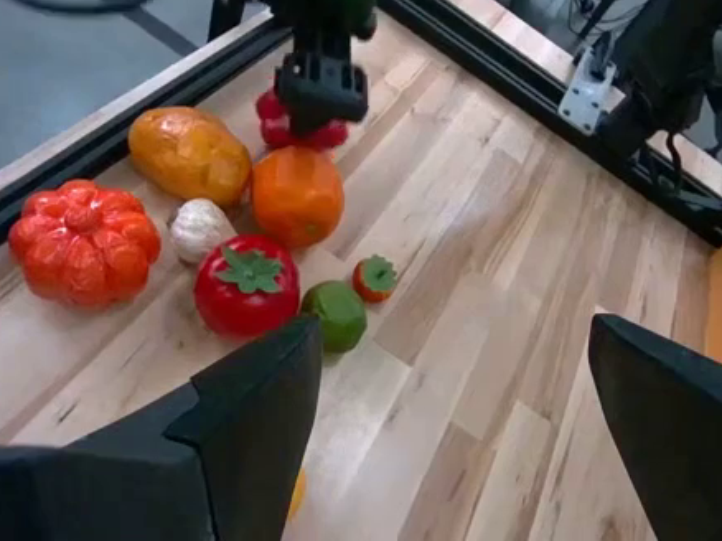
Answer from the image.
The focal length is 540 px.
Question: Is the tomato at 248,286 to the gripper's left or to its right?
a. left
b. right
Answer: a.

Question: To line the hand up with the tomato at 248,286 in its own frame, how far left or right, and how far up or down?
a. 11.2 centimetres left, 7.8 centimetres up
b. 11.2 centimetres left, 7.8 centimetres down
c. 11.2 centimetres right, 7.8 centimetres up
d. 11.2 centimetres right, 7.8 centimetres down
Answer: b.

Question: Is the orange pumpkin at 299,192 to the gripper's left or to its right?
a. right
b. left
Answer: b.

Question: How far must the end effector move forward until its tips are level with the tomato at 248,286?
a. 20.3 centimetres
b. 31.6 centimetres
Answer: a.

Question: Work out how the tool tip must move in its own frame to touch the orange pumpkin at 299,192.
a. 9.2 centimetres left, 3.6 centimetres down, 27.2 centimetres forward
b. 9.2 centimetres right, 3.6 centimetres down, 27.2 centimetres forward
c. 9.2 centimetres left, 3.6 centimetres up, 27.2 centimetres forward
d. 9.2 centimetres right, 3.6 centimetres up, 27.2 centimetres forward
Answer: a.

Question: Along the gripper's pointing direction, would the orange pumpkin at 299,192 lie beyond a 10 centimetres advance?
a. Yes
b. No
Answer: a.

